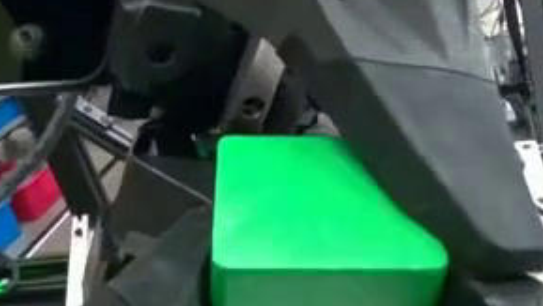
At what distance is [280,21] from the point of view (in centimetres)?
10.8

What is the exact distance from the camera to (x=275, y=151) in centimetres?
10.2

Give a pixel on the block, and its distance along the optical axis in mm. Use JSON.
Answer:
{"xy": [310, 263], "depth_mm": 79}

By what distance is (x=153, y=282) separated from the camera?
0.074 metres

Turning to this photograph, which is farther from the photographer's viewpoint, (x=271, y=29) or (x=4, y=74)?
(x=4, y=74)

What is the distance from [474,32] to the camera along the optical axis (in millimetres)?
114

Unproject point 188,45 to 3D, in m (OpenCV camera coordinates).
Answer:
(-0.020, -0.026, 0.145)

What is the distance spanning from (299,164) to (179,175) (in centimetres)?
5.5

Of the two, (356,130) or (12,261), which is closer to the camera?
(356,130)

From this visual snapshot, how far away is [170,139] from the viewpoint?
0.519ft

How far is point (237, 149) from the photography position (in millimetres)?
102

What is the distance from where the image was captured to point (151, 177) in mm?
144

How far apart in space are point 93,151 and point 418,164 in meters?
0.583

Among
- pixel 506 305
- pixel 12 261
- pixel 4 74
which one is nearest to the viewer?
pixel 506 305

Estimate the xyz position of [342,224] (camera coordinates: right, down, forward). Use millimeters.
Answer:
(10, 10, 86)

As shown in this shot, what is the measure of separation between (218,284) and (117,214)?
0.076 meters

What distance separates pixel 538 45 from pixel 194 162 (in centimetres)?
212.0

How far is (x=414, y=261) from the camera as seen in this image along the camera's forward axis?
0.080 metres
